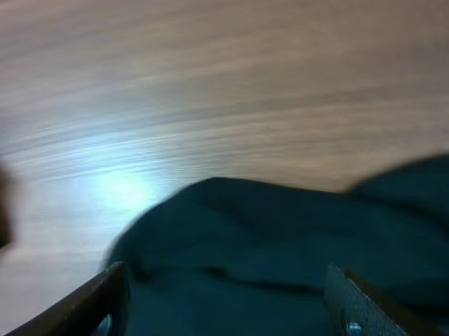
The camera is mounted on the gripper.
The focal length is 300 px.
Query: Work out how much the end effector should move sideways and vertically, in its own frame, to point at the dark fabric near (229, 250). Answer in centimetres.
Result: left by 1 centimetre, down by 13 centimetres
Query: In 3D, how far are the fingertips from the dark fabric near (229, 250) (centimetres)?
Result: roughly 22 centimetres
